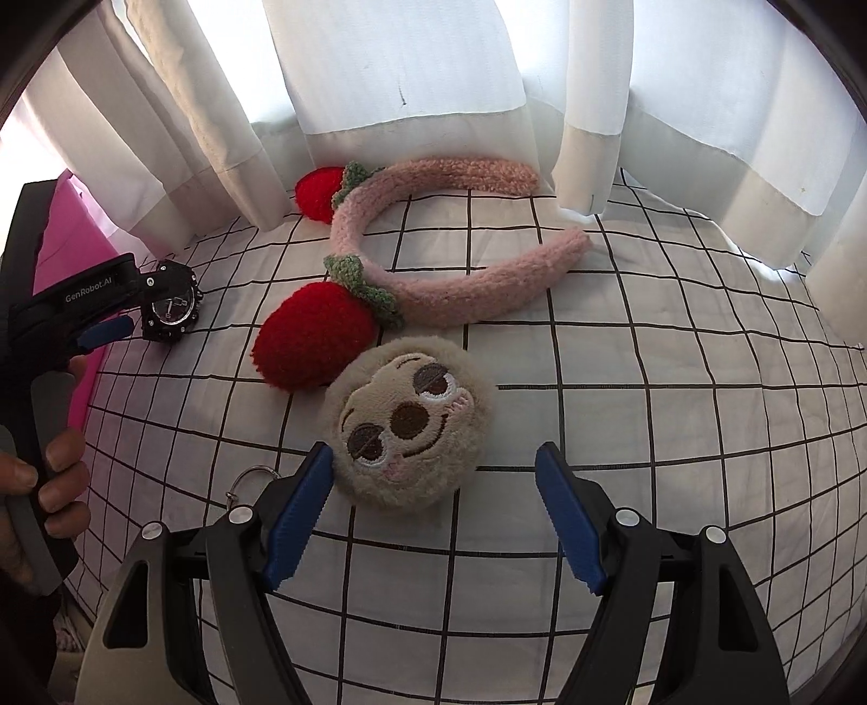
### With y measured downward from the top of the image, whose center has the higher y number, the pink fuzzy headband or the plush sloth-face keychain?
the plush sloth-face keychain

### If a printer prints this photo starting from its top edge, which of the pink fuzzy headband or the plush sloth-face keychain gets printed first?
the pink fuzzy headband

